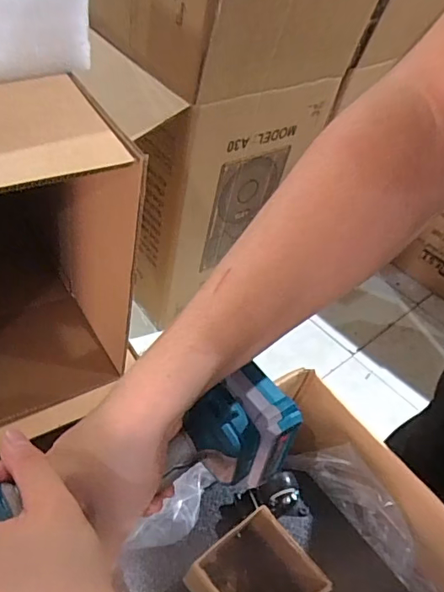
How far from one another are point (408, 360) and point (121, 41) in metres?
1.254

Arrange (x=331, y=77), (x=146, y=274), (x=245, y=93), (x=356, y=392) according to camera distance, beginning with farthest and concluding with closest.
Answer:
(x=356, y=392) > (x=146, y=274) > (x=331, y=77) > (x=245, y=93)

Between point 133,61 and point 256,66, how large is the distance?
0.920ft

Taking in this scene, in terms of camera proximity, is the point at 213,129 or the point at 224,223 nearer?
the point at 213,129

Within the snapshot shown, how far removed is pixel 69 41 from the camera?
595 mm

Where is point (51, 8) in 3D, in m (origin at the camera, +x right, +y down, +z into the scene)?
(-0.191, -0.312, 0.555)

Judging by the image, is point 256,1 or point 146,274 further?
point 146,274

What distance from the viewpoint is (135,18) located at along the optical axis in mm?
1058

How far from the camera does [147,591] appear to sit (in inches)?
17.67

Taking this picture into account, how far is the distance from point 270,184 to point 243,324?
107.6 cm

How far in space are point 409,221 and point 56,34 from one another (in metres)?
0.485

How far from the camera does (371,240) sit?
0.289 m

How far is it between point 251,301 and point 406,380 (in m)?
1.473

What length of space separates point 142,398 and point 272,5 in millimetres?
888

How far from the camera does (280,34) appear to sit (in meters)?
1.011

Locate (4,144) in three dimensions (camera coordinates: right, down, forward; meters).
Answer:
(-0.241, -0.164, 0.529)

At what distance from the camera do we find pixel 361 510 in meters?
0.558

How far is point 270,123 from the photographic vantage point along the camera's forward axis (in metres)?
1.184

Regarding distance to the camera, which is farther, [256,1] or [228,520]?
[256,1]

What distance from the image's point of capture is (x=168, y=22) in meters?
0.972

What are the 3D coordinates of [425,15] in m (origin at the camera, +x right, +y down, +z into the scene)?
(0.480, -0.666, 1.339)

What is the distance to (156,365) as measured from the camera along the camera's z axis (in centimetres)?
25.8

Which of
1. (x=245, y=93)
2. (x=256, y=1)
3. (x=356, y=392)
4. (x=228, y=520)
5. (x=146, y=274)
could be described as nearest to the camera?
(x=228, y=520)
